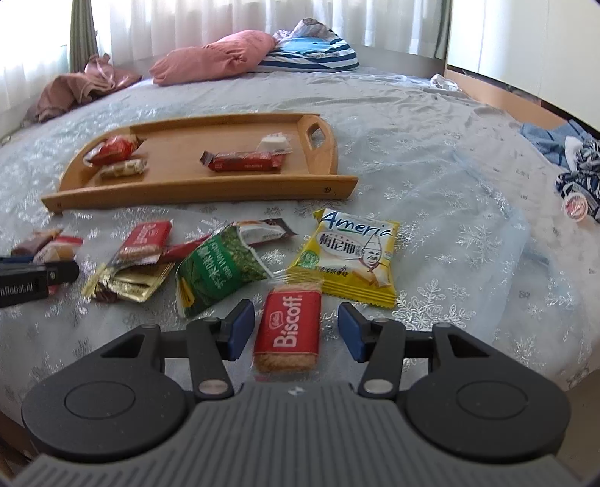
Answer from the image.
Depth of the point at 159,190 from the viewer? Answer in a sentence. The camera is separated from the point at 159,190 by 10.1 in.
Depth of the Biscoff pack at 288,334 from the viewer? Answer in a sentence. The camera is separated from the Biscoff pack at 288,334 by 5.0 in.
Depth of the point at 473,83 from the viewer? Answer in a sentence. The camera is separated from the point at 473,83 by 41.0 in.
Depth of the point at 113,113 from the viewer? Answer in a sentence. The camera is separated from the point at 113,113 by 24.2 in.
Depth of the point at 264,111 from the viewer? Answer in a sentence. The camera is separated from the point at 264,111 by 20.5 in.
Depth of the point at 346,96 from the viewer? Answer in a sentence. The camera is separated from the point at 346,96 by 28.1 in.
